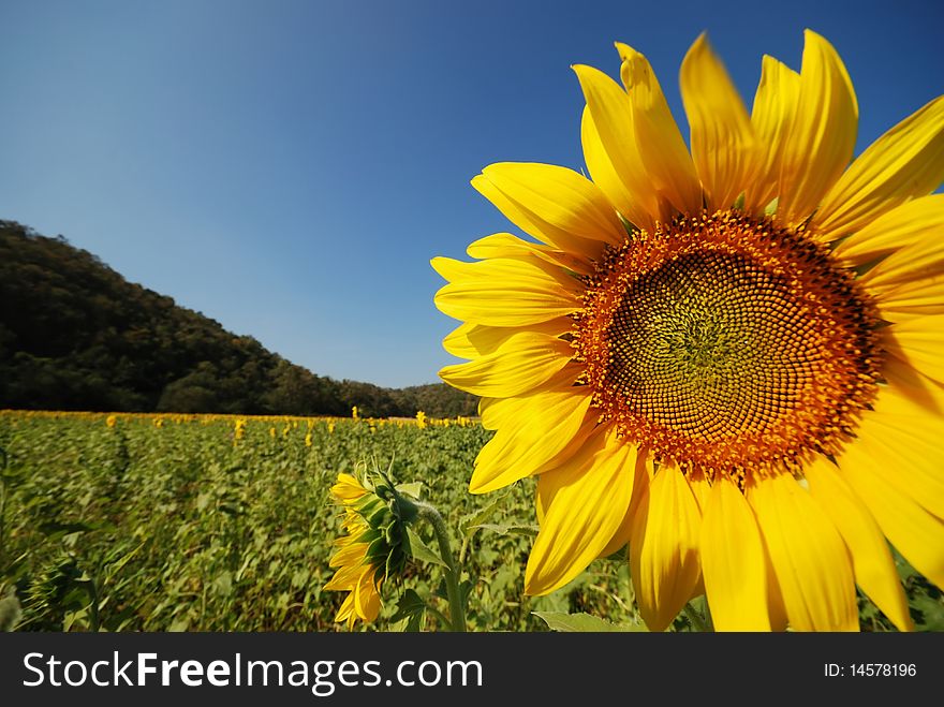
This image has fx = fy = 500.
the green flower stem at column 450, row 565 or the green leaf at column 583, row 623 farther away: The green flower stem
